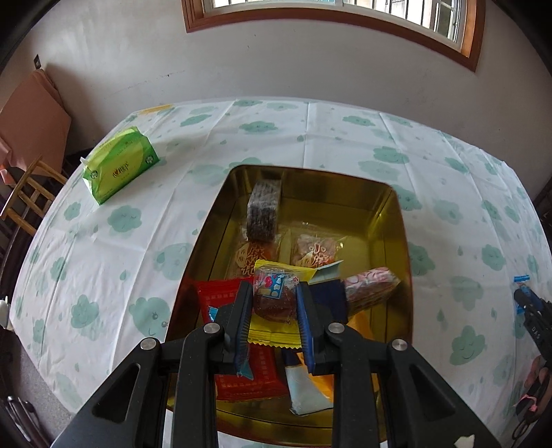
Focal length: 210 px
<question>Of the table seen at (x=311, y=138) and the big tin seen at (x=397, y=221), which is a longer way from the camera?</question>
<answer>table</answer>
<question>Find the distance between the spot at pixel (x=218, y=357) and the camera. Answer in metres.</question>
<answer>0.066</answer>
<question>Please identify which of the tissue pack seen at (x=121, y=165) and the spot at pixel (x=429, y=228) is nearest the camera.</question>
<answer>spot at pixel (x=429, y=228)</answer>
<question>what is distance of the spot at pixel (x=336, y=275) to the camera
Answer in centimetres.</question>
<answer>16.0</answer>
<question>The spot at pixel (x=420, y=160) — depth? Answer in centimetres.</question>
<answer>29.6</answer>
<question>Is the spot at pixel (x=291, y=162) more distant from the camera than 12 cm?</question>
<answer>yes</answer>
